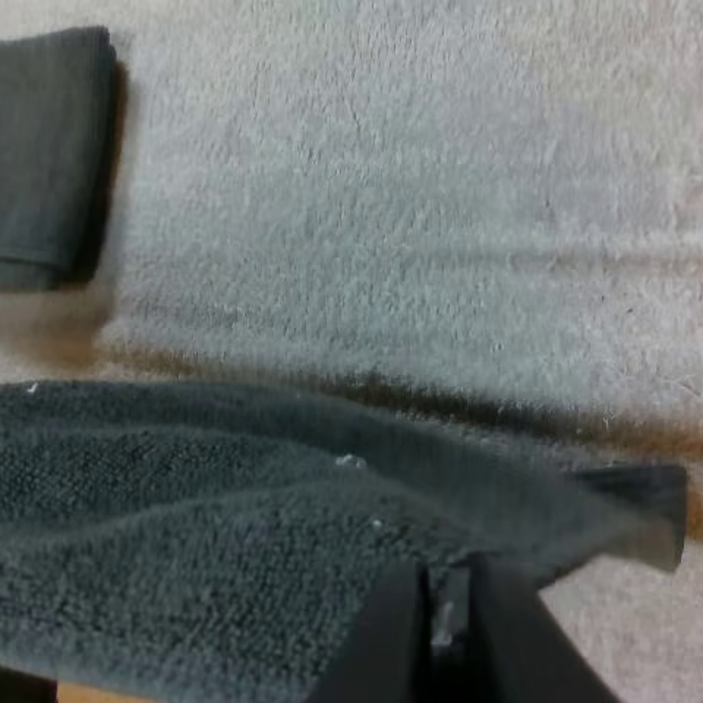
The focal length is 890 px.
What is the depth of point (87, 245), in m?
0.55
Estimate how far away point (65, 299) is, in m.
0.56
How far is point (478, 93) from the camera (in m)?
0.42
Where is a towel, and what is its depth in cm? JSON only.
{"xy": [25, 109], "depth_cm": 54.4}
